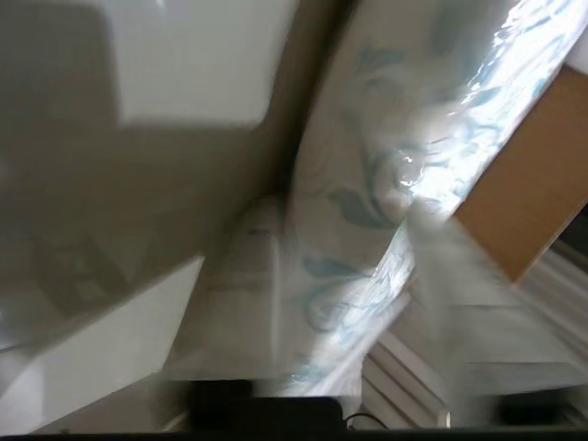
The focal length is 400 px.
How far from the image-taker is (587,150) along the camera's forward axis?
0.583 metres

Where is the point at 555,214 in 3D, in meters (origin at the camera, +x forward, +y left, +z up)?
(0.604, -0.408, 0.009)

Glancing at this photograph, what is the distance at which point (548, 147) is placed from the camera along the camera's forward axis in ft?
1.990

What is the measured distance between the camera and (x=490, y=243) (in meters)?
0.642

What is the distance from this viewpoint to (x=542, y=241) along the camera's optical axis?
1.999 feet

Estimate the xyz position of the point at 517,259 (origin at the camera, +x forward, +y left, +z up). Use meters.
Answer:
(0.628, -0.361, -0.063)

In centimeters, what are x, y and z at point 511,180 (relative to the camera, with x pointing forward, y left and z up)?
(63.2, -35.3, 6.4)

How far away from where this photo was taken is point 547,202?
1.997ft

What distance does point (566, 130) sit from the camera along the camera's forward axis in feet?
1.953

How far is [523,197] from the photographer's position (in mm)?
625

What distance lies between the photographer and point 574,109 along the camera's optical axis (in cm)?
59.0

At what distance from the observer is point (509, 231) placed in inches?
24.99
